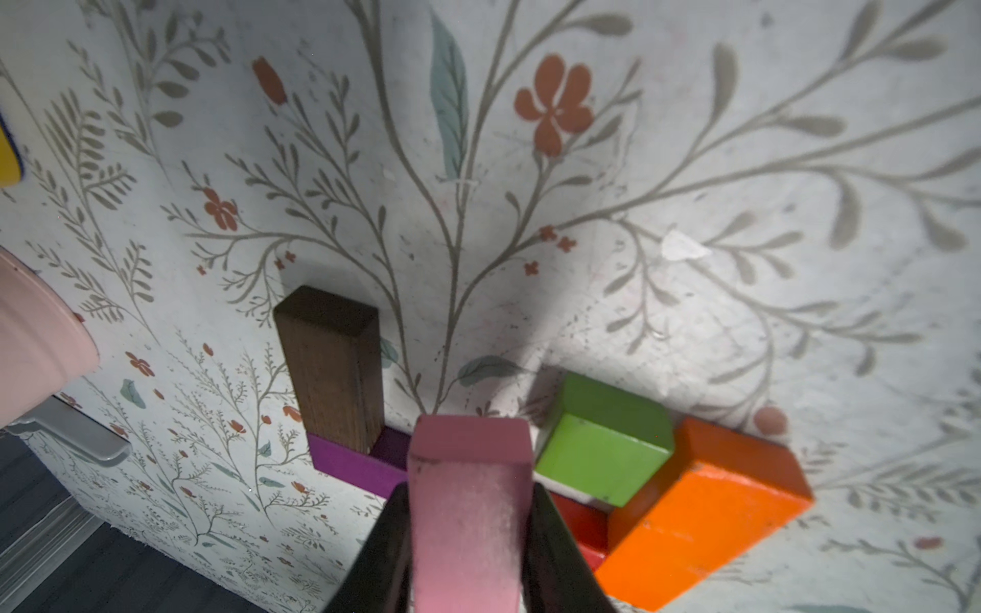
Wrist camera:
Right now, the pink bar at (470,503) is 2 cm from the gripper tips.
